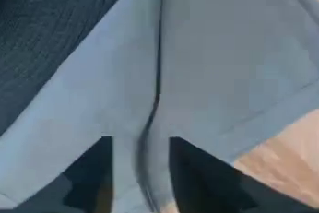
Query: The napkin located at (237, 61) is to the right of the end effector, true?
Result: yes
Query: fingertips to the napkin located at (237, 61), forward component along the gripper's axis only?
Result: 66 mm
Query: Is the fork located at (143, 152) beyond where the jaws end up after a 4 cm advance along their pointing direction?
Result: yes
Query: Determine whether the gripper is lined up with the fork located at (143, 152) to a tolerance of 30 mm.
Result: no
